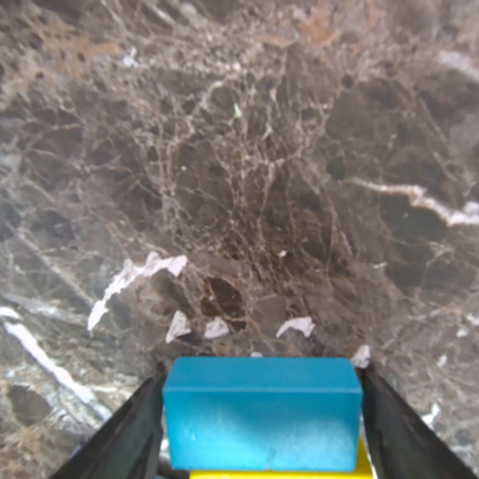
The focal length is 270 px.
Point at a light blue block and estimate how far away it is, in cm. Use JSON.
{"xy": [255, 413], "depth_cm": 8.2}
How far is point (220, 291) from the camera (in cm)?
8.7
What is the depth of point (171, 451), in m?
0.085
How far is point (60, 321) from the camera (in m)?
0.091
